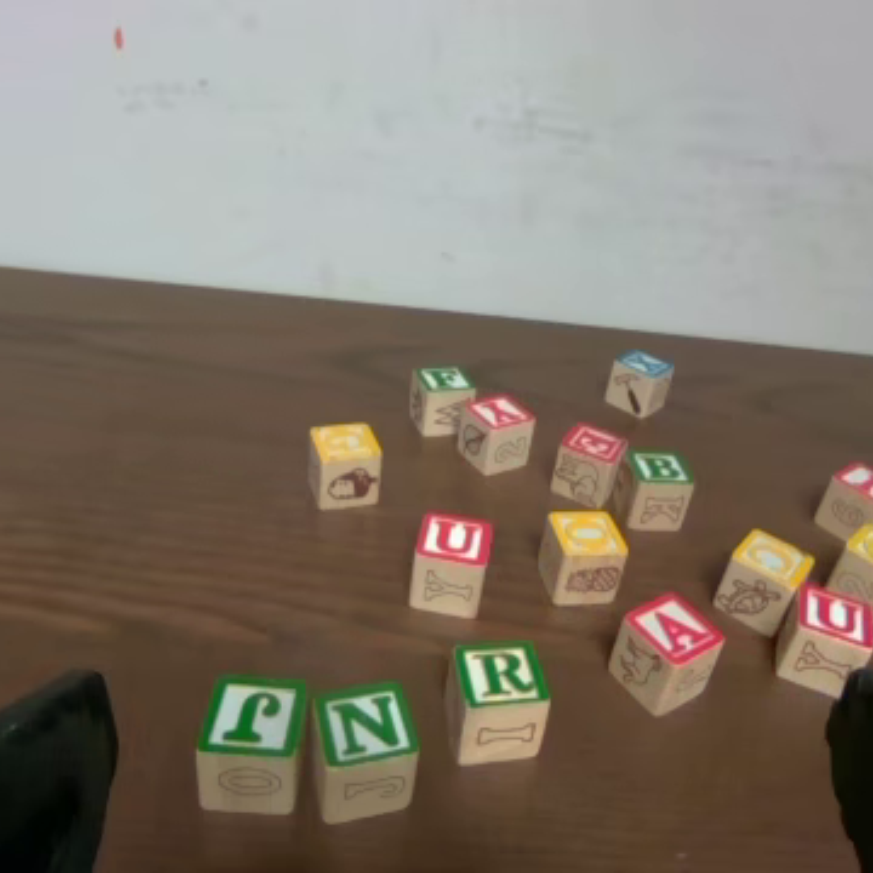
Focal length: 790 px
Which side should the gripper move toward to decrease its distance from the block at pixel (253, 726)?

left

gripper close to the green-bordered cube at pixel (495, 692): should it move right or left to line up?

right

